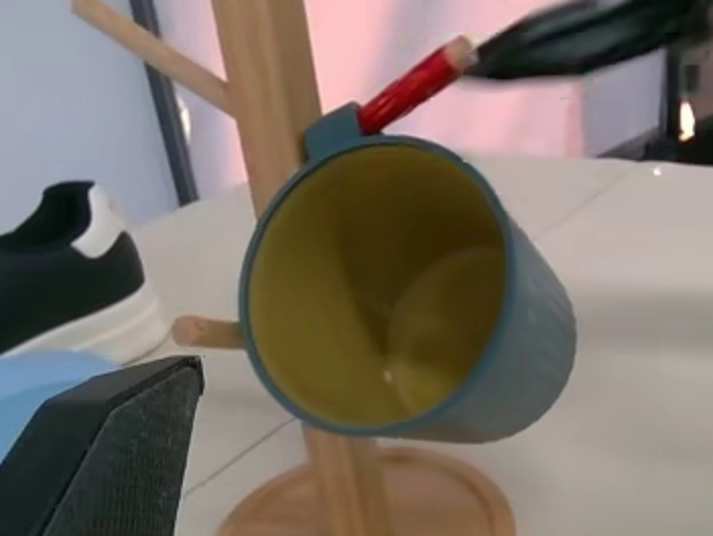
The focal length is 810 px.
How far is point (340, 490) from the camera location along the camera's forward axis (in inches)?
11.60

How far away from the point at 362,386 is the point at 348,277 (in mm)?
35

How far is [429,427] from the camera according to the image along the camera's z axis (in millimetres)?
211

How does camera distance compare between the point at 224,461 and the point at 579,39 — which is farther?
the point at 224,461

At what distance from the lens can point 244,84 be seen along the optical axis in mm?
250

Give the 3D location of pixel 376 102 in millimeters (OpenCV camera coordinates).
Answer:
(6, -49, 243)

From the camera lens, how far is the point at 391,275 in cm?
26.6

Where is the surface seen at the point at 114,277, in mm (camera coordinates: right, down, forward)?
(-148, 6, 502)

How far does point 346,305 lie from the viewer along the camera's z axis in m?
0.258

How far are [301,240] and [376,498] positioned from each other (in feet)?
0.382

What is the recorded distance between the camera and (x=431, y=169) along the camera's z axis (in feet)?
0.762

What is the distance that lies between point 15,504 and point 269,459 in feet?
1.100

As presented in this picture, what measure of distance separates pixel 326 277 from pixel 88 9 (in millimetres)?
121

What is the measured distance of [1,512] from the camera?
0.064 m

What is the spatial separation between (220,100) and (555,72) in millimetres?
104

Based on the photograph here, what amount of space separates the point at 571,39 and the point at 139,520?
0.206 meters

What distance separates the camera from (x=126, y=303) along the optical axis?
1.674ft

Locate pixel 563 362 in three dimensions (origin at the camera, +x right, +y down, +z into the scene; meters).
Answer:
(0.065, 0.030, 0.250)

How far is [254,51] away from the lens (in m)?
0.245

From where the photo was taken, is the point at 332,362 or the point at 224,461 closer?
the point at 332,362
